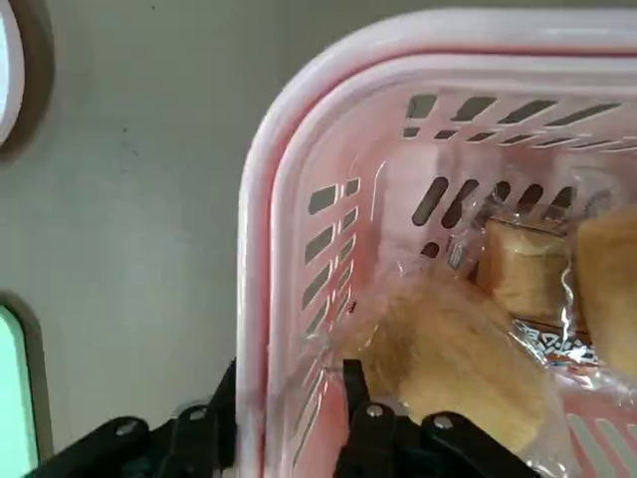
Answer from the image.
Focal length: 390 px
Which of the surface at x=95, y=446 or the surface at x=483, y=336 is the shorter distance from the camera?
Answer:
The surface at x=95, y=446
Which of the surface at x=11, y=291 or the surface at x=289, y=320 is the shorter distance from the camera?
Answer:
The surface at x=289, y=320
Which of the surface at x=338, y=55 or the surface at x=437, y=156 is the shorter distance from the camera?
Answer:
The surface at x=338, y=55
